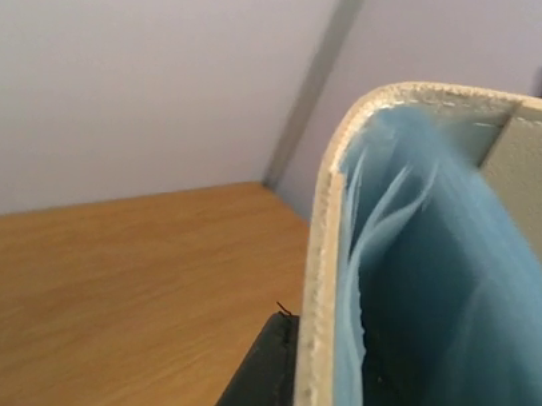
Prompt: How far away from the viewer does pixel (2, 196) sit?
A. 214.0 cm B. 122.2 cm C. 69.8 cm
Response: C. 69.8 cm

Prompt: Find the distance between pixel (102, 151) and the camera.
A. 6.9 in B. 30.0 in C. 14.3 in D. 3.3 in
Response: B. 30.0 in

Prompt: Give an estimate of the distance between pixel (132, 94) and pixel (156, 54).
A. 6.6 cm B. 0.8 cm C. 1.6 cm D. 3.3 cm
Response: A. 6.6 cm

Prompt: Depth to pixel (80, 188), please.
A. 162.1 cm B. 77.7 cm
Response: B. 77.7 cm

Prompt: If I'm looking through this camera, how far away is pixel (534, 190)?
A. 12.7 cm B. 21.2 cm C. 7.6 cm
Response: A. 12.7 cm

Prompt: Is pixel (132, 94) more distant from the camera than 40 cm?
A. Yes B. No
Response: A. Yes

